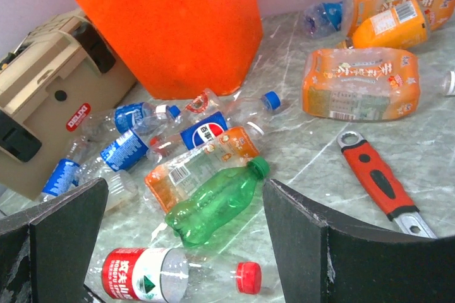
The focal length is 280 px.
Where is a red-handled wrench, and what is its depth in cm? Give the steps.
Pixel: (384, 189)
Opposite edges: (371, 197), (397, 180)
Apparent span = sqrt((397 - 371)^2 + (197 - 180)^2) = 31 px
Real span: about 3.5 cm
Distance from the camera = focal length * real span / apparent span = 280 * 3.5 / 31 = 31.6 cm
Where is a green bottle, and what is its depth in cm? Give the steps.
Pixel: (222, 197)
Opposite edges: (177, 234), (267, 163)
Apparent span = sqrt((267 - 177)^2 + (234 - 163)^2) = 115 px
Real span: about 15.7 cm
Distance from the camera = focal length * real span / apparent span = 280 * 15.7 / 115 = 38.2 cm
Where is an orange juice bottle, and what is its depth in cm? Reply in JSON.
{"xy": [395, 28], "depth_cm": 39.0}
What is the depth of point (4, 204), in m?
0.661
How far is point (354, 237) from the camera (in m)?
0.067
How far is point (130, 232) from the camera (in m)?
0.443
